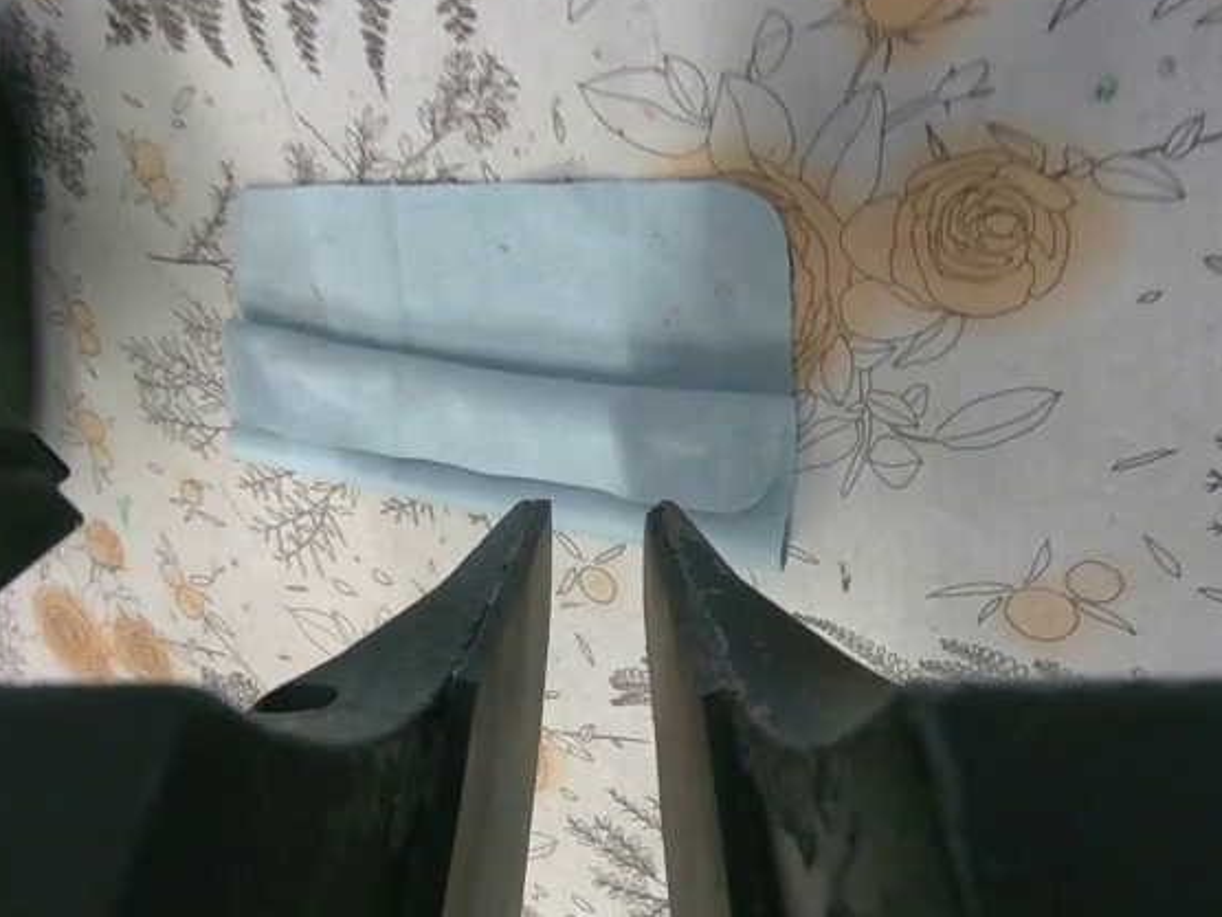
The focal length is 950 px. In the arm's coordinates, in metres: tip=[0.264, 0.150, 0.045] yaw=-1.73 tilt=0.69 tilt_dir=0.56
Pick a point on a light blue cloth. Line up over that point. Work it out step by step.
Light blue cloth: at (510, 344)
Where the gripper would land: (698, 428)
Offset right in the image ≈ -0.043 m
Offset up in the image ≈ 0.010 m
Image right, in the arm's axes = (cos(yaw), sin(yaw)) = (cos(-1.73), sin(-1.73)) = (-0.159, -0.987)
Image up, in the arm's axes = (-sin(yaw), cos(yaw)) = (0.987, -0.159)
Move = offset right · image right + offset up · image up = -0.043 · (-0.159, -0.987) + 0.010 · (0.987, -0.159) = (0.017, 0.041) m
Target = tip + move = (0.264, 0.150) + (0.017, 0.041) = (0.281, 0.191) m
Distance to move = √(0.017² + 0.041²) = 0.044 m
Already lined up (within 0.02 m)? 0.044 ≥ 0.02, so no
